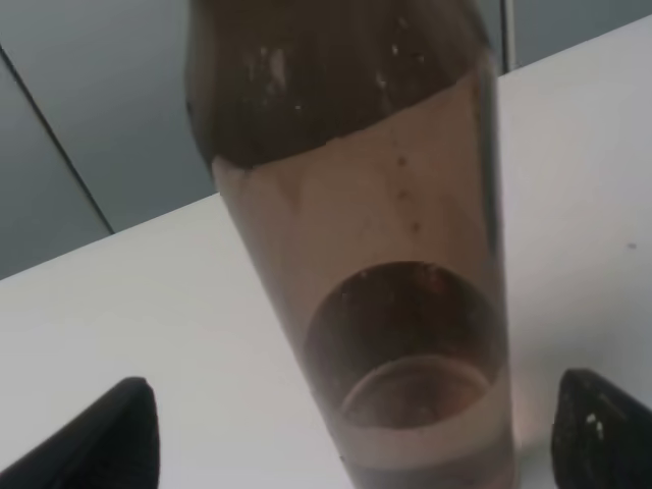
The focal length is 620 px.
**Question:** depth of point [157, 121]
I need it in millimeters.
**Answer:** roughly 519 mm

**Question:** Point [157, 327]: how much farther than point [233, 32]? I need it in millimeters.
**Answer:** roughly 210 mm

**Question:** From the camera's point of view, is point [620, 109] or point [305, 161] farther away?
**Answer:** point [620, 109]

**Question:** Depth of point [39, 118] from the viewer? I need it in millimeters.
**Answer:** roughly 490 mm

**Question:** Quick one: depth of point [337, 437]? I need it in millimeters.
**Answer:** roughly 187 mm

